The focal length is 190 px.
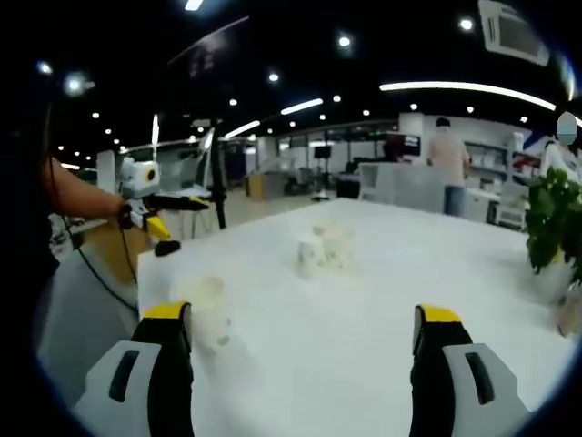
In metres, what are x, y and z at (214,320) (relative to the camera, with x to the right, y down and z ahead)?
(-0.094, 0.108, 0.176)

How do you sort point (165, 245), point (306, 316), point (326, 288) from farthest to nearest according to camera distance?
point (165, 245)
point (326, 288)
point (306, 316)

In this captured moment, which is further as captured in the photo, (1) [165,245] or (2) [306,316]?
(1) [165,245]

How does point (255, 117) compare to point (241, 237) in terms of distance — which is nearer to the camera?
point (241, 237)

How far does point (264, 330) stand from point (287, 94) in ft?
15.637

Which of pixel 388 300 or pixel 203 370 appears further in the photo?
pixel 388 300

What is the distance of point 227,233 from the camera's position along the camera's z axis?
2.239ft

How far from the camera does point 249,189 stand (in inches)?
225.02

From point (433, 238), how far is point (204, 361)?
70.2cm

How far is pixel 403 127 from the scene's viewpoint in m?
4.195

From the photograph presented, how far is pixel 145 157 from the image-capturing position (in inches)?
174.66

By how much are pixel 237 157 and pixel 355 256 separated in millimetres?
5886

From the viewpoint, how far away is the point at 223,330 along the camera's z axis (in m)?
0.188

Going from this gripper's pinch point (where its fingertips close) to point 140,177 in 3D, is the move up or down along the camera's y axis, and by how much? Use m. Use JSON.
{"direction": "up", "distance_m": 0.136}

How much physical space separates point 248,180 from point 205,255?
5.449 m

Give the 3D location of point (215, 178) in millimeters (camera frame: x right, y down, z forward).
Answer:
(-378, -188, 787)

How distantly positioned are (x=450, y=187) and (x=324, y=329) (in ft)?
7.295

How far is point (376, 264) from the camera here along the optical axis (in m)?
0.434

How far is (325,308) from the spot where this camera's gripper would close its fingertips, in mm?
201

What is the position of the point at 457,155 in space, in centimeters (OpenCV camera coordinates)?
(173.9, -72.7, 150.4)

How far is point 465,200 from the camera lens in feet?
5.287

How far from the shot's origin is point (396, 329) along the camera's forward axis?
23.4cm

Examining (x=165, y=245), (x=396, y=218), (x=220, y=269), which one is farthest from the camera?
(x=396, y=218)

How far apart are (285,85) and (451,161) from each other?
349.6 centimetres

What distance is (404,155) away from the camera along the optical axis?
2574 mm

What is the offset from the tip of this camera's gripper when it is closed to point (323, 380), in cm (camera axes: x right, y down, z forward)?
(1.6, 13.3, 4.2)

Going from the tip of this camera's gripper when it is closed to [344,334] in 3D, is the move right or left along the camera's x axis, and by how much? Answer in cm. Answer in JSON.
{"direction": "right", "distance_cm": 5.3}
